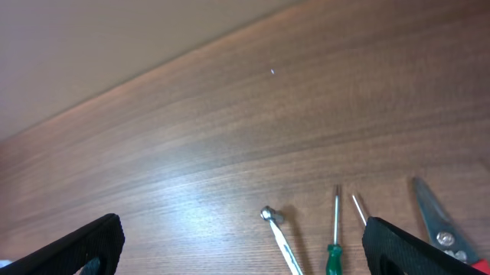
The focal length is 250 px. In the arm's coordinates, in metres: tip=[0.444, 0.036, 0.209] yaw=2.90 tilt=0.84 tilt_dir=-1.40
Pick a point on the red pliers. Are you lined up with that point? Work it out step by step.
Red pliers: pixel (448, 241)
Spot straight below the gripper: (321, 223)
Gap right in the image ≈ 0.112 m
Gap up in the image ≈ -0.014 m
Image right, in the arm's axes = (cos(yaw), sin(yaw)) = (cos(2.90), sin(2.90)) = (-0.971, 0.239)
Image up, in the arm's axes = (-sin(yaw), cos(yaw)) = (-0.239, -0.971)
Move = gap right × image right + gap up × image up = 0.112 × (-0.971, 0.239) + (-0.014) × (-0.239, -0.971) = (-0.105, 0.040) m
New position = tip + move = (0.444, 0.036) + (-0.105, 0.040) = (0.339, 0.076) m
Distance to move = √((-0.105)² + 0.040²) = 0.112 m
Lined up (within 0.02 m)? 0.112 ≥ 0.02, so no
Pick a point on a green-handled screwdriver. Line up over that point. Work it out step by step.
Green-handled screwdriver: pixel (334, 263)
Spot straight below the gripper: (321, 223)
Gap right in the image ≈ 0.010 m
Gap up in the image ≈ -0.041 m
Image right, in the arm's axes = (cos(yaw), sin(yaw)) = (cos(2.90), sin(2.90)) = (-0.971, 0.239)
Image up, in the arm's axes = (-sin(yaw), cos(yaw)) = (-0.239, -0.971)
Move = gap right × image right + gap up × image up = 0.010 × (-0.971, 0.239) + (-0.041) × (-0.239, -0.971) = (0.000, 0.042) m
New position = tip + move = (0.444, 0.036) + (0.000, 0.042) = (0.444, 0.078) m
Distance to move = √(0.000² + 0.042²) = 0.042 m
Lined up before the move (within 0.02 m)? 0.042 ≥ 0.02, so no
